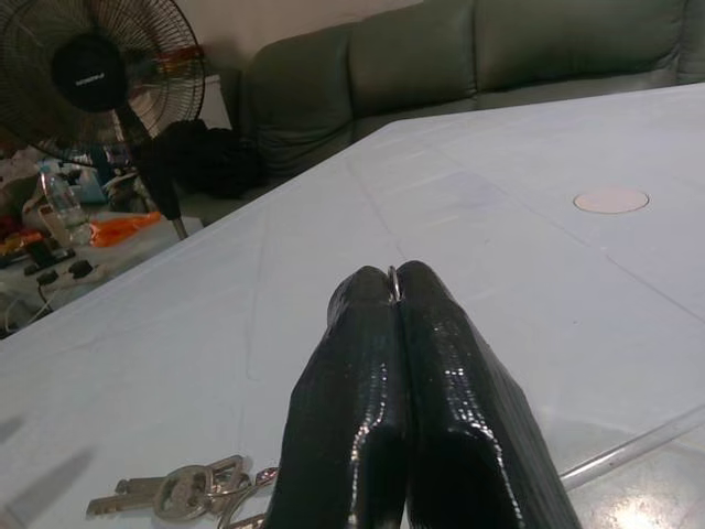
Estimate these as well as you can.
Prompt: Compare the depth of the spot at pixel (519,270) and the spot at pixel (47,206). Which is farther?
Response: the spot at pixel (47,206)

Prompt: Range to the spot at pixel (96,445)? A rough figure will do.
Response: 226 mm

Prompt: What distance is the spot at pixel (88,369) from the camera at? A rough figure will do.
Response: 290 mm

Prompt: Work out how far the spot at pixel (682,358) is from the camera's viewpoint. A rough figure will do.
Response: 189 mm

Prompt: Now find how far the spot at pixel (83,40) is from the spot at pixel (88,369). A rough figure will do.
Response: 840 mm

